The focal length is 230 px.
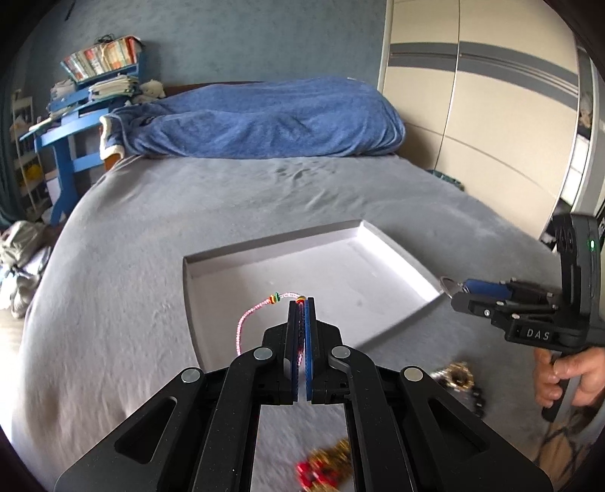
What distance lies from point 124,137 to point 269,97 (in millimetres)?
680

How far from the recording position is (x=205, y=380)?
0.06 metres

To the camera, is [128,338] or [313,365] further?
[128,338]

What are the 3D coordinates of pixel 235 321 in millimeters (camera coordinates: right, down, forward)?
(-74, 79, 242)

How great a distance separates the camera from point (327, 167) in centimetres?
76.8

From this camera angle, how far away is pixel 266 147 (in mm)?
860

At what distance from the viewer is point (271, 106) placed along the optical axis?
0.92 metres

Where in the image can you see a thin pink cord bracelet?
(258,306)

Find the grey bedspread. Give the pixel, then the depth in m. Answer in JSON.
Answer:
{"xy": [132, 235], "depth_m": 0.350}

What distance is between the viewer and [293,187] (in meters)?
0.56

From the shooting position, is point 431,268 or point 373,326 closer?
point 373,326

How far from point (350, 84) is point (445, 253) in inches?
43.57

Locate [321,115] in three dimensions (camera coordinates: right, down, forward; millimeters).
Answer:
(87, -605, 924)

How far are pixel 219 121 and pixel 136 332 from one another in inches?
34.63

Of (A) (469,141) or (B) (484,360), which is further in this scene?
(A) (469,141)

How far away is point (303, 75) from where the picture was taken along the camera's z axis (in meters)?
1.41

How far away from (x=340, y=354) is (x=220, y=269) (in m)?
0.26

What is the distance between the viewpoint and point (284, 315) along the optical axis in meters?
0.26

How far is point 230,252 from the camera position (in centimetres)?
29.9
